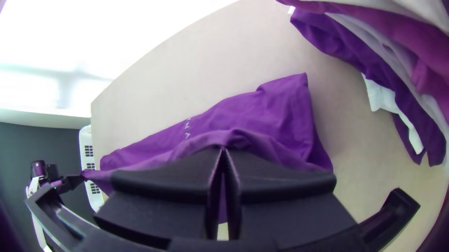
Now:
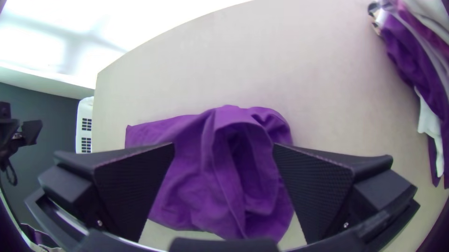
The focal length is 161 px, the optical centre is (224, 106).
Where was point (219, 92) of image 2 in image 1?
[176, 107]
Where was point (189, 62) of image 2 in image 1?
[154, 86]
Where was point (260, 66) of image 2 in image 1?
[201, 81]
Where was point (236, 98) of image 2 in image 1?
[187, 110]
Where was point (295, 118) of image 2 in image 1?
hidden
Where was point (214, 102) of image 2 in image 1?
[173, 116]
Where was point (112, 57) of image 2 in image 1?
[101, 87]
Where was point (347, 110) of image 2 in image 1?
hidden
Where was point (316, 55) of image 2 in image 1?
[244, 61]
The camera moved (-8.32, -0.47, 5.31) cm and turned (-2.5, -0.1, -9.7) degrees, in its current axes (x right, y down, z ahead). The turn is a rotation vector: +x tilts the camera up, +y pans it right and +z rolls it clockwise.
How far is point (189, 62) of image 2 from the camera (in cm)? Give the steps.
Match in image 1: (154, 86)
Lens distortion: too large to triangulate
Depth ~ 28.5 cm
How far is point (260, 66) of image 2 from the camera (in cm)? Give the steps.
Match in image 1: (201, 81)
Lens distortion: small
With the camera's turn undone = (201, 81) rotated by (2.5, 0.1, 9.7) degrees = (206, 70)
Shift in x = 206 - 260 = -54 px
Pixels from centre = 206 - 224 = -18 px
Depth = (focal length * move right - pixels from centre * move ahead) / shift = (161 * (-8.32) - (-18) * 5.31) / (-54) = (-1339.52 - (-95.58)) / (-54) = -1243.94 / (-54) = 23.0 cm
